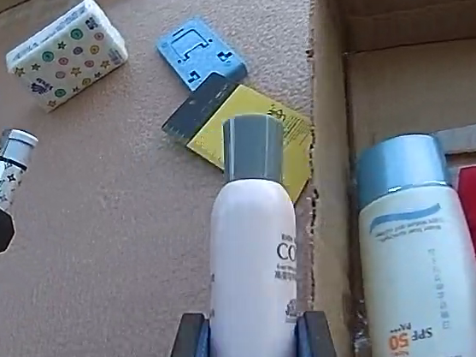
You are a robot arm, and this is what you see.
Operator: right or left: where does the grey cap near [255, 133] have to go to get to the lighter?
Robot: Left.
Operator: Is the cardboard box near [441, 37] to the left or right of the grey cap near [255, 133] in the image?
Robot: Right.
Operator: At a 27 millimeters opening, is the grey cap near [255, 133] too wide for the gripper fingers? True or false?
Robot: False.
